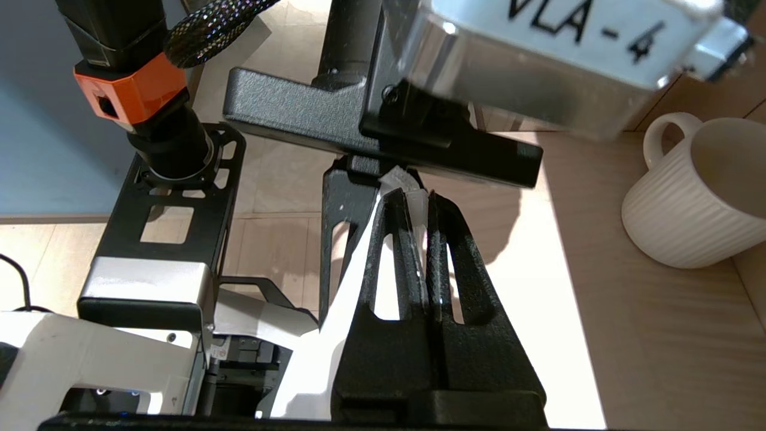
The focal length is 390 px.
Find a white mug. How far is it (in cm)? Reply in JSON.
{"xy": [695, 202], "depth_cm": 28.6}
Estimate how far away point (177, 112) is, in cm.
48.2
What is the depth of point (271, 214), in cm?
138.8
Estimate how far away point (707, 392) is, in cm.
29.3
